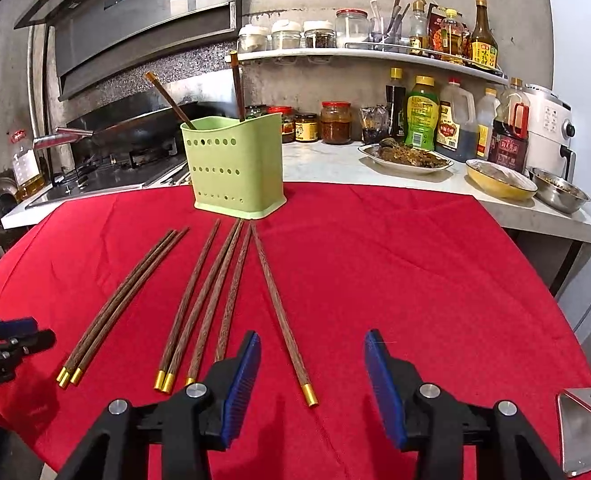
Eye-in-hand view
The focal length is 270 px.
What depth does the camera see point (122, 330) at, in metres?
Its depth is about 0.210 m.
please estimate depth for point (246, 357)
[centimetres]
Looks like 9.4 cm.
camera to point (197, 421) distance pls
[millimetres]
It's 61 mm away.
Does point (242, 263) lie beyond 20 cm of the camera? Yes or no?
yes
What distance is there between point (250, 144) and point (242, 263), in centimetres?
14.9 cm or so.
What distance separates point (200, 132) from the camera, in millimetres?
Estimated at 342 mm.
